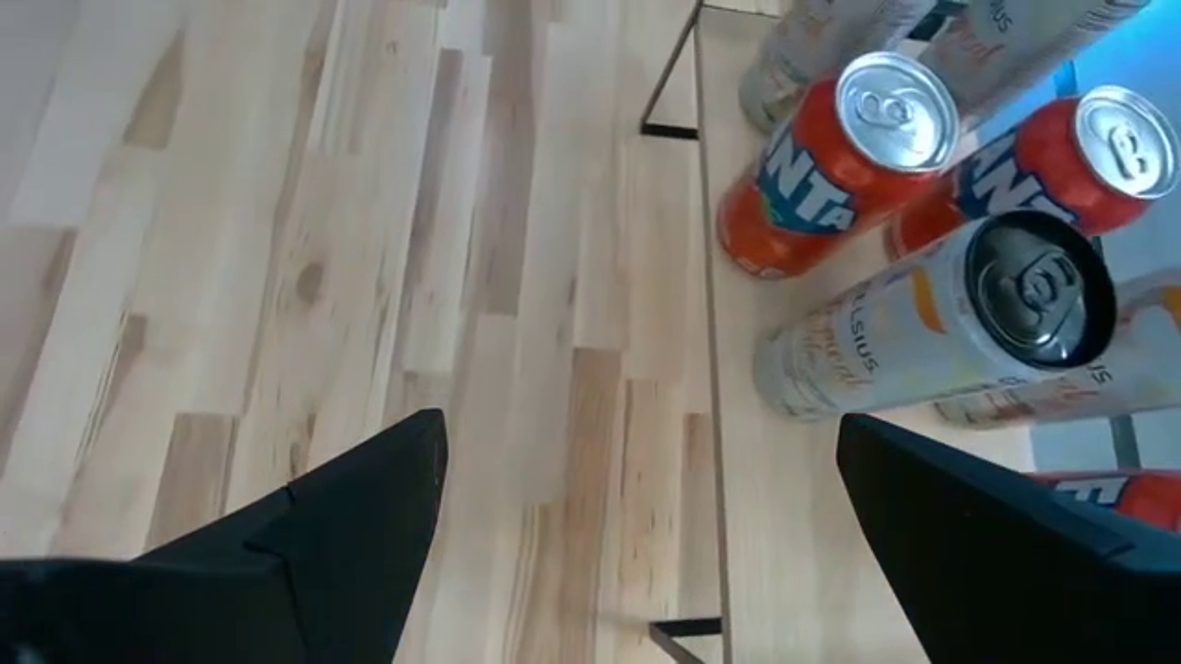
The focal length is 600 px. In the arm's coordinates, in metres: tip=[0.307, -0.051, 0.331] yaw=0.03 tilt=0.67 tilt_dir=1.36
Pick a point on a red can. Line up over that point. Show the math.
Red can: pixel (1080, 165)
Going straight down, the gripper lands at: (525, 492)
Offset right in the image: about 0.211 m
Offset up in the image: about 0.128 m
Image right, in the arm's axes = (cos(yaw), sin(yaw)) = (cos(0.03), sin(0.03)) = (1.000, 0.030)
Image up, in the arm's axes = (-sin(yaw), cos(yaw)) = (-0.030, 1.000)
Move = offset right * image right + offset up * image up = 0.211 * (1.000, 0.030) + 0.128 * (-0.030, 1.000) = (0.207, 0.134) m
Target = tip + move = (0.307, -0.051) + (0.207, 0.134) = (0.514, 0.083) m
Distance to move = sqrt(0.207^2 + 0.134^2) = 0.247 m
Lined up before moving (within 0.02 m)? 0.247 >= 0.02, so no
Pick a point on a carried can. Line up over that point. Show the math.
Carried can: pixel (982, 316)
Going straight down, the gripper lands at: (525, 492)
Offset right in the image: about 0.118 m
Offset up in the image: about 0.044 m
Image right, in the arm's axes = (cos(yaw), sin(yaw)) = (cos(0.03), sin(0.03)) = (1.000, 0.030)
Image up, in the arm's axes = (-sin(yaw), cos(yaw)) = (-0.030, 1.000)
Move = offset right * image right + offset up * image up = 0.118 * (1.000, 0.030) + 0.044 * (-0.030, 1.000) = (0.117, 0.048) m
Target = tip + move = (0.307, -0.051) + (0.117, 0.048) = (0.424, -0.003) m
Distance to move = sqrt(0.117^2 + 0.048^2) = 0.126 m
Lined up before moving (within 0.02 m)? 0.126 >= 0.02, so no
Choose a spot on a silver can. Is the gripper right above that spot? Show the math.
Silver can: pixel (831, 30)
Going straight down, the gripper lands at: (525, 492)
Offset right in the image: about 0.125 m
Offset up in the image: about 0.213 m
Image right, in the arm's axes = (cos(yaw), sin(yaw)) = (cos(0.03), sin(0.03)) = (1.000, 0.030)
Image up, in the arm's axes = (-sin(yaw), cos(yaw)) = (-0.030, 1.000)
Move = offset right * image right + offset up * image up = 0.125 * (1.000, 0.030) + 0.213 * (-0.030, 1.000) = (0.119, 0.217) m
Target = tip + move = (0.307, -0.051) + (0.119, 0.217) = (0.426, 0.166) m
Distance to move = sqrt(0.119^2 + 0.217^2) = 0.247 m
Lined up (within 0.02 m)? 0.247 >= 0.02, so no
